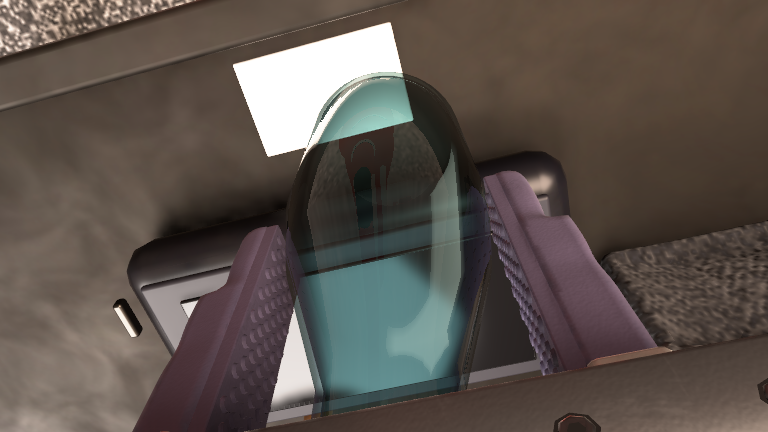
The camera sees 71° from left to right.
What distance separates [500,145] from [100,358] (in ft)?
1.016

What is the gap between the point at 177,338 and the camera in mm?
315

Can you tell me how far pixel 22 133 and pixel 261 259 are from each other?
24.5cm

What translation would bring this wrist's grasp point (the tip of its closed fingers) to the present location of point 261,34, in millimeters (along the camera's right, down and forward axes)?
(-61, -93, 110)

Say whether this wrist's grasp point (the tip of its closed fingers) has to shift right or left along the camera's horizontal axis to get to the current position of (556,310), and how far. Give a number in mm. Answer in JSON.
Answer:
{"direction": "right", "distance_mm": 29}

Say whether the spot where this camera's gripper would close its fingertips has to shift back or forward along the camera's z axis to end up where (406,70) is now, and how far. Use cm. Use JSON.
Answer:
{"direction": "forward", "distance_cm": 13.4}

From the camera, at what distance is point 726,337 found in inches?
10.58

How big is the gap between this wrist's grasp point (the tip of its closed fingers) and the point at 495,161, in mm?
154

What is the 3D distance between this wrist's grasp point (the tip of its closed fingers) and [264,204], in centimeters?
18.6

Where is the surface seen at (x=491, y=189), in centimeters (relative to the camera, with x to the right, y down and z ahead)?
(2.7, -0.7, 13.7)

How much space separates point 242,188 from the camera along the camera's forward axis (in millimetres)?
318

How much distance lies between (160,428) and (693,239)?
13.22 inches

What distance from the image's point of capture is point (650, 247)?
0.334 meters

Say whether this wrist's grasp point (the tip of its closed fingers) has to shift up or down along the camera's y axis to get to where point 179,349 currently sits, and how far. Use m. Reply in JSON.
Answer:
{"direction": "down", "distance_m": 0.023}

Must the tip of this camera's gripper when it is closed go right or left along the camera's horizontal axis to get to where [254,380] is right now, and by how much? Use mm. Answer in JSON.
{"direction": "left", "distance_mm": 27}

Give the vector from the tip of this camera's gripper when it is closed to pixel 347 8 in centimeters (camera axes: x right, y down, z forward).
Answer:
(-1.8, -10.4, 10.4)

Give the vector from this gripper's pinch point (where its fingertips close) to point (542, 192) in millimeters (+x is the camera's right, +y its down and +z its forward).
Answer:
(82, -16, 128)

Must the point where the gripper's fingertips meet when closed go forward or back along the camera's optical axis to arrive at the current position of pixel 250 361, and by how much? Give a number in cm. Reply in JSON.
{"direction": "back", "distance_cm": 4.1}

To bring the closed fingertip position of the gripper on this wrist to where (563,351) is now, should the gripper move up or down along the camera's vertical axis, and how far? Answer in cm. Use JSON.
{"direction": "down", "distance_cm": 1.7}

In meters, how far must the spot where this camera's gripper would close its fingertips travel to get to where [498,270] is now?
0.155
